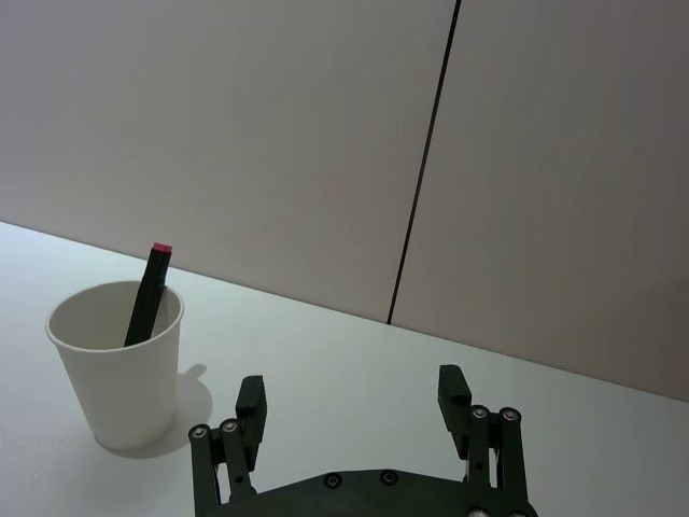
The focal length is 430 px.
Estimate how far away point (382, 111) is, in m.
0.42
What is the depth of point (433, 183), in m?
0.43
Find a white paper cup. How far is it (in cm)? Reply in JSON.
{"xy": [125, 390], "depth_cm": 29.6}
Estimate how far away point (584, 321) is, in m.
0.45
